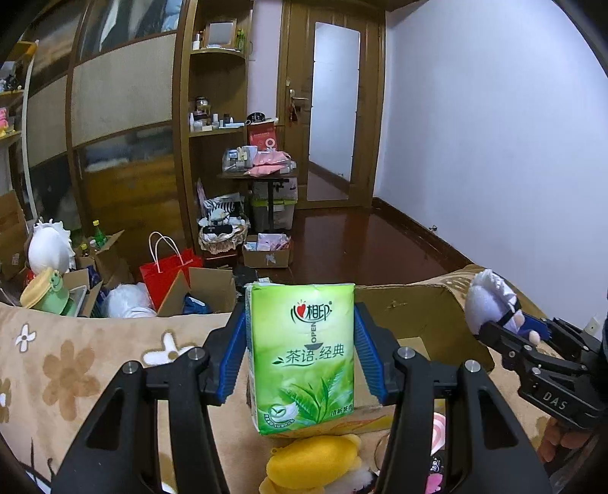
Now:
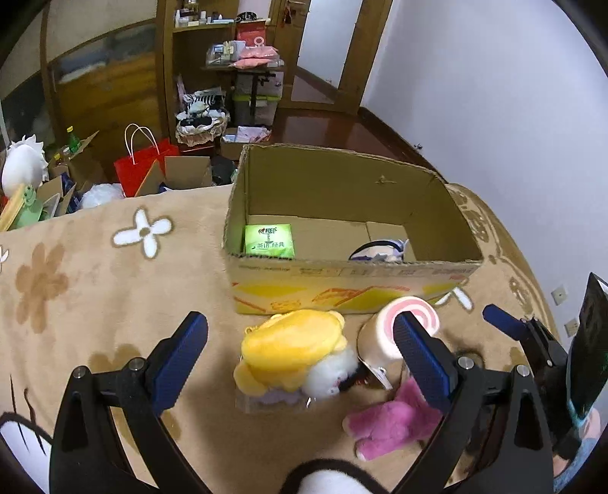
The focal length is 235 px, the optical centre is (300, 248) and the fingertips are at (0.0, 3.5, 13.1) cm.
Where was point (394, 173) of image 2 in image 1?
[404, 295]
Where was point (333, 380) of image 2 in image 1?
[348, 491]
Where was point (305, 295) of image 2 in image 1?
[323, 427]
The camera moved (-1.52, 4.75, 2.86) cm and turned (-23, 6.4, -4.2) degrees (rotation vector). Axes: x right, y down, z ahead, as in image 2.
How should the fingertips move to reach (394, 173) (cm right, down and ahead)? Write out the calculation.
Same point in image 1: (404, 295)
Lens distortion: too large to triangulate
Depth ≈ 26.6 cm
Right of the camera ≈ 11.7 cm
Down from the camera ≈ -9.4 cm
From the fingertips = (right, down, depth) - fingertips = (11.7, -9.4, 26.6) - (0.0, 3.5, 13.1) = (11.7, -12.9, 13.5) cm
Is that point where the fingertips would close? no
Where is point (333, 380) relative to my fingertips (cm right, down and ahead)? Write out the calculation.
Same point in image 1: (348, 491)
Lens distortion: too large to triangulate
Depth ≈ 17.6 cm
Right of the camera ≈ 2.7 cm
Down from the camera ≈ 11.2 cm
From the fingertips = (right, down, depth) - fingertips = (2.7, 11.2, 17.6) - (0.0, 3.5, 13.1) = (2.7, 7.7, 4.5) cm
Is that point where the fingertips would close? no
